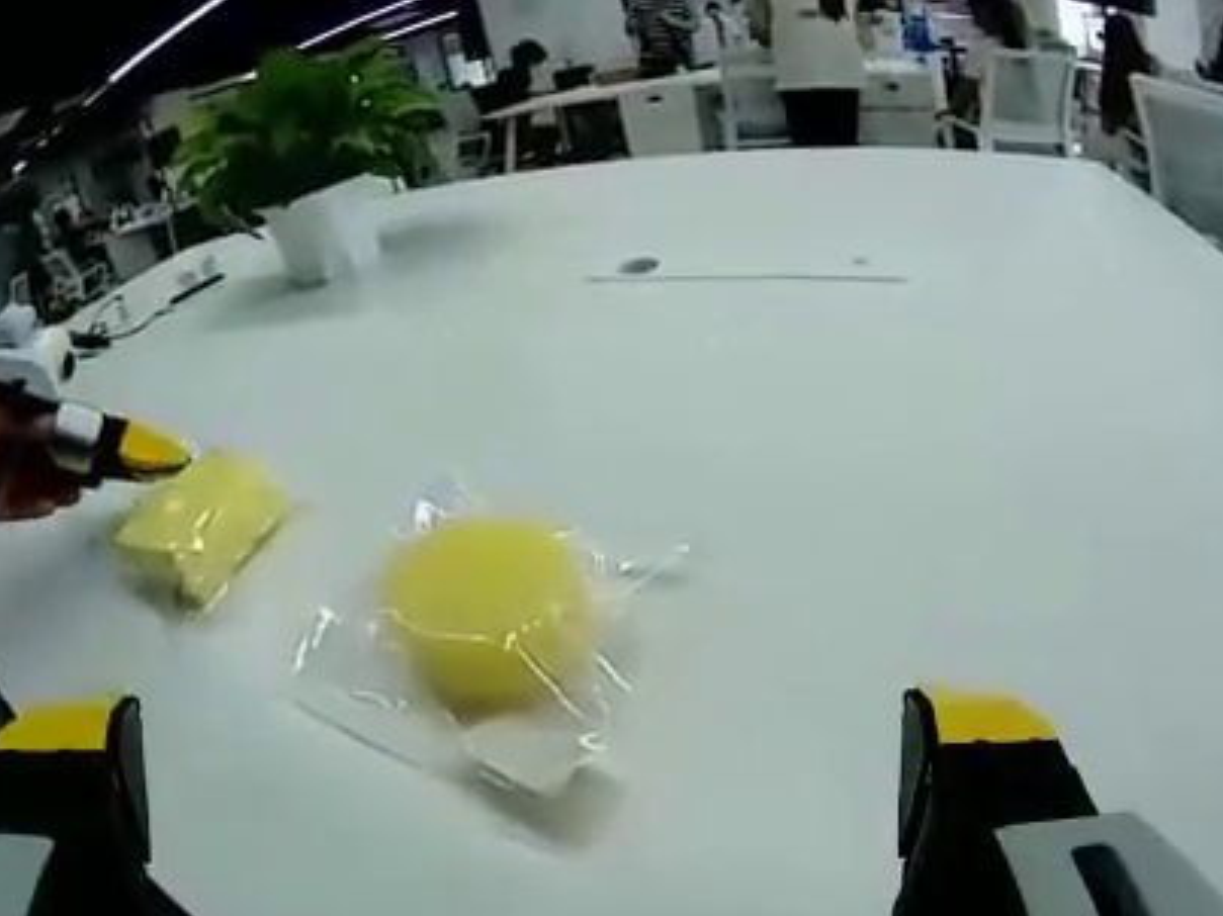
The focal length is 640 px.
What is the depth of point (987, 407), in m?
0.30
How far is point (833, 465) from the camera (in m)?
0.30
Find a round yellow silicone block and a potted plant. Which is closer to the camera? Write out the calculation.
Round yellow silicone block: pixel (490, 599), depth ≈ 22.9 cm
Potted plant: pixel (286, 159), depth ≈ 69.9 cm
Comparison: 22.9 < 69.9
Answer: round yellow silicone block
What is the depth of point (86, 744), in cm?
7.0
